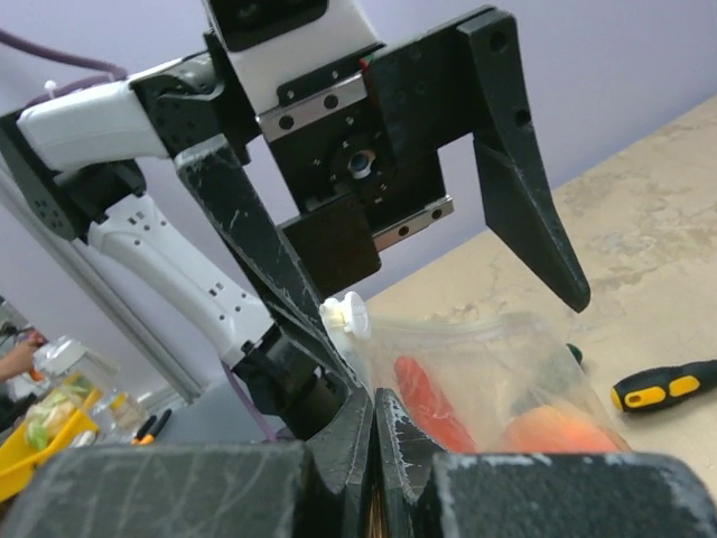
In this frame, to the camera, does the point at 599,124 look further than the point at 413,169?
Yes

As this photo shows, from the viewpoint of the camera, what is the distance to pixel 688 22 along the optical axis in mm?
724

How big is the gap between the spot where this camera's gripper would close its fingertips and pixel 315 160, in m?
0.113

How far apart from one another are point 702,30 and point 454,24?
78.3 centimetres

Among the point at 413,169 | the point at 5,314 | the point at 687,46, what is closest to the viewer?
the point at 413,169

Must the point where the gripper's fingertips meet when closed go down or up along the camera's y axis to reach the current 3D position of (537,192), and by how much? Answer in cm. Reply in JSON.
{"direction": "up", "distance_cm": 6.9}

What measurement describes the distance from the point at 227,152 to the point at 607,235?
555mm

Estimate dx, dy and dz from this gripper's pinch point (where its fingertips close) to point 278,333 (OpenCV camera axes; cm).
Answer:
(-8.8, 3.0, 37.0)

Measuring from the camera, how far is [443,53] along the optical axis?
19.7 centimetres

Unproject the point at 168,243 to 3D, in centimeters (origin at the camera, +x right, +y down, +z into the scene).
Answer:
(-19.3, -2.5, 50.4)

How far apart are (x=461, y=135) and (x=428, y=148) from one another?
0.017 metres

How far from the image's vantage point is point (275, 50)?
7.42 inches

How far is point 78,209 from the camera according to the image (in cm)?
46.7

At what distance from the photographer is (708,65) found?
0.751m

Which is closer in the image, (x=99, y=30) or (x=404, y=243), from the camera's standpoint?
(x=99, y=30)

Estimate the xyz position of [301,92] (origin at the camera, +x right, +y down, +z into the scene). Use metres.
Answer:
(-0.022, -0.071, 0.197)

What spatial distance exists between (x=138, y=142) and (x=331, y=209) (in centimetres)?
21.3

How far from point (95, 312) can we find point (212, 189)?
767mm

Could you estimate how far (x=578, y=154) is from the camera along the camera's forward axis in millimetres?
785

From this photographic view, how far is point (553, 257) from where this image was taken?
19.5 cm

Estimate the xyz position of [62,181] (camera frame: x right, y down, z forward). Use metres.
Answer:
(-0.270, -0.080, 0.455)

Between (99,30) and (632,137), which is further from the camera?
(632,137)

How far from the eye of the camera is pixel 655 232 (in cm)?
55.2

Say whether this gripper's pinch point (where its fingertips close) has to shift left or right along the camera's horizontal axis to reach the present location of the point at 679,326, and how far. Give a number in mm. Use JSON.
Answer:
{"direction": "right", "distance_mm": 288}

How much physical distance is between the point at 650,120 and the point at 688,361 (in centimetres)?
54.0

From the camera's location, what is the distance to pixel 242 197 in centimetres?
18.4

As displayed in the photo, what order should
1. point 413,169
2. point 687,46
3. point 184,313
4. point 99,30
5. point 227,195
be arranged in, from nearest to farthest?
point 227,195
point 413,169
point 184,313
point 99,30
point 687,46
